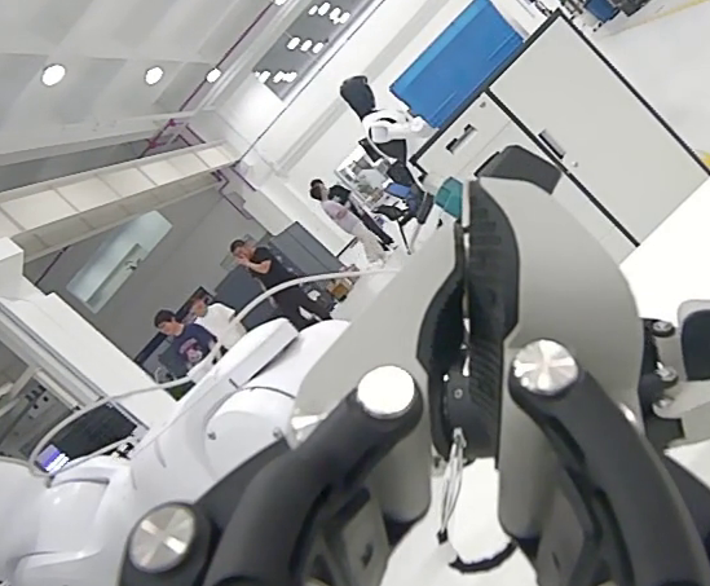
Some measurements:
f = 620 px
What distance separates pixel (161, 117) from the camera? (in m) 6.31
What distance separates pixel (667, 260) from the camera? (in m) 0.52
Looking at this photo, what's the depth of pixel (118, 290)? (in m) 6.19
Let me know how far beyond pixel (484, 52) pixel (204, 232) sits along the viewing direction. (in m) 4.09
In this image, is pixel (282, 188) over 3 m away from the camera? Write 1 for yes and 0 for no. 1
In this picture, how far from the camera is pixel (519, 1)? (in m) 5.48
